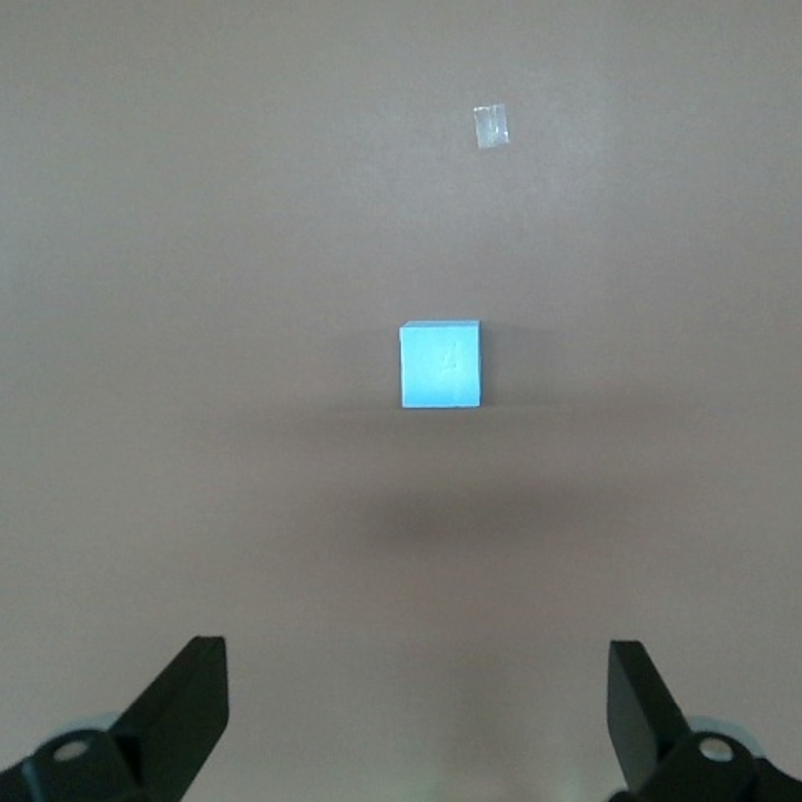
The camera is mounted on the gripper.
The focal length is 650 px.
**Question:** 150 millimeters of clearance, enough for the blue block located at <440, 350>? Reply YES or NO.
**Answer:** YES

